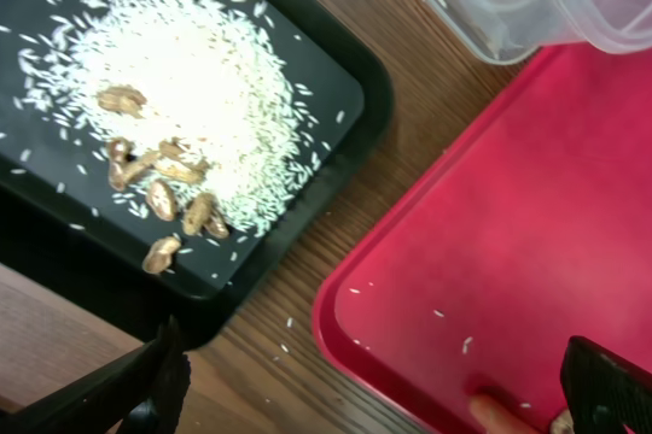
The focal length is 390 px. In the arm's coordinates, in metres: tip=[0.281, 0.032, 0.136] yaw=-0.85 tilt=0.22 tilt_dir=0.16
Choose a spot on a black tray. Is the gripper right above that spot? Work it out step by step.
Black tray: at (82, 267)
Going straight down, the gripper lands at: (344, 207)
Error right in the picture ≈ -0.144 m
Error up in the picture ≈ -0.026 m
Picture right, in the arm's axes = (cos(yaw), sin(yaw)) = (cos(-0.85), sin(-0.85)) = (0.660, -0.751)
Picture up, in the arm's axes = (-sin(yaw), cos(yaw)) = (0.751, 0.660)
Move = error right × picture right + error up × picture up = -0.144 × (0.660, -0.751) + (-0.026) × (0.751, 0.660) = (-0.115, 0.091) m
Target = tip + move = (0.281, 0.032) + (-0.115, 0.091) = (0.166, 0.123) m
Length of the move = √((-0.115)² + 0.091²) = 0.147 m
Lined up (within 0.02 m)? 0.147 ≥ 0.02, so no
